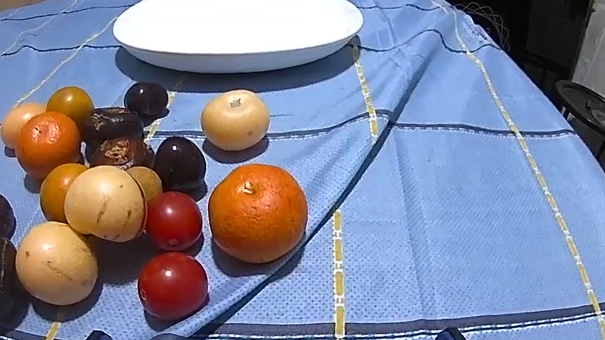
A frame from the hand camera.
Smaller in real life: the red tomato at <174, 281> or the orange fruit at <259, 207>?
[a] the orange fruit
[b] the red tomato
b

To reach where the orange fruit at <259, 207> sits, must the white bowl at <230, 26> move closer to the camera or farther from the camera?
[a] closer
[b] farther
a

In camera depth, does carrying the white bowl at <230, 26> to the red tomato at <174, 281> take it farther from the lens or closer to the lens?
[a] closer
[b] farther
a

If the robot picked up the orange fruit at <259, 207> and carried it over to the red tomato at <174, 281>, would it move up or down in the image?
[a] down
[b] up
a

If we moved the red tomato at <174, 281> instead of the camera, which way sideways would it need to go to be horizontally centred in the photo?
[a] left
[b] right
b

